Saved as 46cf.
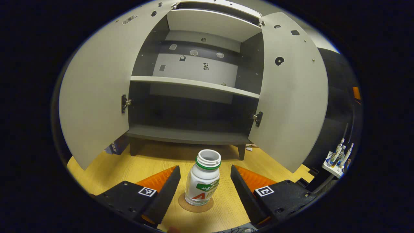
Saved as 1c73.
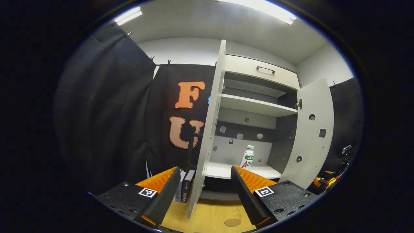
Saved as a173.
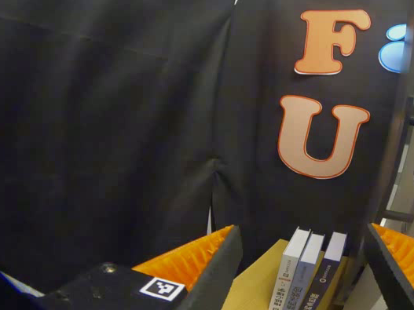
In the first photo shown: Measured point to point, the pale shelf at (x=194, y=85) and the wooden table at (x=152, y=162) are 13.2 inches apart.
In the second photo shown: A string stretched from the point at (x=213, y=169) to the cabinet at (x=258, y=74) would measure 26.2 inches.
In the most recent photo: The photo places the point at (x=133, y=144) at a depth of 29.9 inches.
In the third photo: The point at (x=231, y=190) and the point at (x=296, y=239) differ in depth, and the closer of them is the point at (x=296, y=239).
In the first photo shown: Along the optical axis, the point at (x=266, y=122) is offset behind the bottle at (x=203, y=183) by 6.9 inches.
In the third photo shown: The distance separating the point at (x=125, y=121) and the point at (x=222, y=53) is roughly 21.3 inches.
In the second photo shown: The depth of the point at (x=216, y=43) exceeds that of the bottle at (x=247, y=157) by 27.1 inches.
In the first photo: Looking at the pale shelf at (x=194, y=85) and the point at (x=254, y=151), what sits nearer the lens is the pale shelf at (x=194, y=85).
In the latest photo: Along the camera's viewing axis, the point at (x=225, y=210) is 40.7 inches out.
